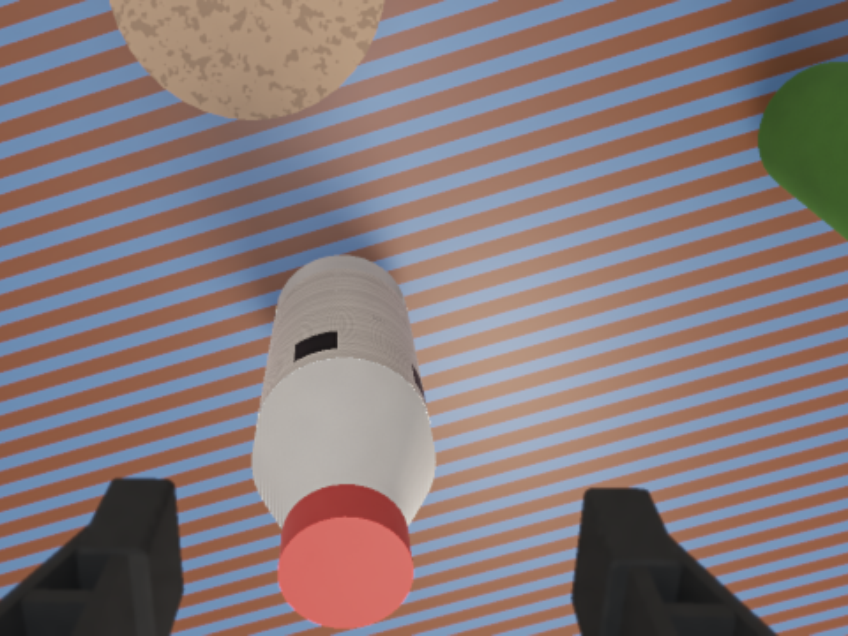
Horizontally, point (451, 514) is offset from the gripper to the right.
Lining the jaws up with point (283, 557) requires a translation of 0.8 inches left and 2.0 inches down.
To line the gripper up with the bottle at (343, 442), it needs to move 0.4 inches left.
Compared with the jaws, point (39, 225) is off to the left.
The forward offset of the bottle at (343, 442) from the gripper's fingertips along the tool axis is 3.5 inches.
